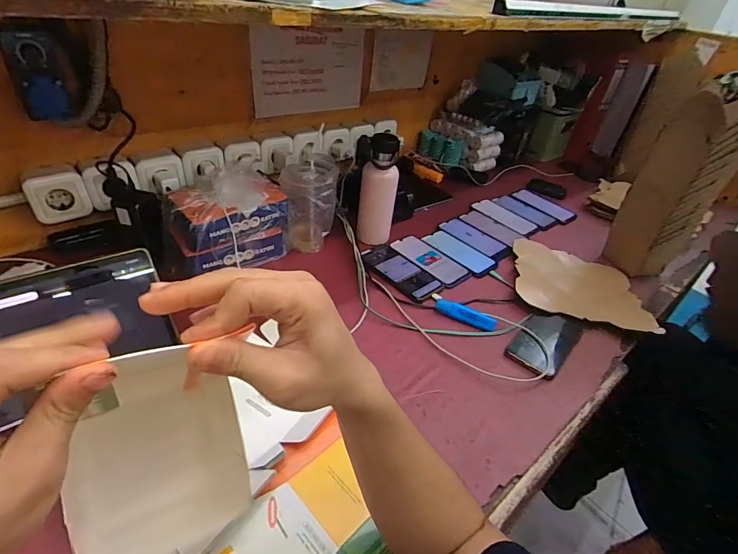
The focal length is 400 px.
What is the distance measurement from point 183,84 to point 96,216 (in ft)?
0.983

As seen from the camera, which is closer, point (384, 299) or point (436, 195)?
point (384, 299)

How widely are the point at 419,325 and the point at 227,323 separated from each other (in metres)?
0.485

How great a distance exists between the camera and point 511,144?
1.247 m

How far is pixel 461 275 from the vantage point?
792 mm

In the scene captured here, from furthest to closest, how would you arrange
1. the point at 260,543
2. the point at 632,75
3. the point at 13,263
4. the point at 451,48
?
the point at 632,75
the point at 451,48
the point at 13,263
the point at 260,543

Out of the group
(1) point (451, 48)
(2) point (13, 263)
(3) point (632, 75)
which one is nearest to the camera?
(2) point (13, 263)

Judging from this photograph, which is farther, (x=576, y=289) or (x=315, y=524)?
(x=576, y=289)

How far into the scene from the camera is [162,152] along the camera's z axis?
0.779 meters

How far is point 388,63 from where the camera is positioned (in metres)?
1.079

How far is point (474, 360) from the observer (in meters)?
0.600

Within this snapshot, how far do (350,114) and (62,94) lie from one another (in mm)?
641

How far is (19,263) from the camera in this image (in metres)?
0.657

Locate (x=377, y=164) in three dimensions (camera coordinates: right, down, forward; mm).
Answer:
(17, -218, 772)

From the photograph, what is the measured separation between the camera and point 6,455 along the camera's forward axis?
169 mm

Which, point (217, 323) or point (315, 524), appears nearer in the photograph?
point (217, 323)

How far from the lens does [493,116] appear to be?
1219 millimetres

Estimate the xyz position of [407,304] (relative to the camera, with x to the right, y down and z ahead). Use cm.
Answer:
(6.7, 4.9, 70.4)

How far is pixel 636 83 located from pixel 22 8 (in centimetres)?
185.0

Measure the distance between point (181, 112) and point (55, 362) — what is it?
0.755 metres

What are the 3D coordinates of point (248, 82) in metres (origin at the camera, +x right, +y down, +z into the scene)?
(-0.250, -0.404, 0.828)

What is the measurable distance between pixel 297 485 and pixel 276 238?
44.3cm

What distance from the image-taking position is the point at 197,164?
31.10 inches
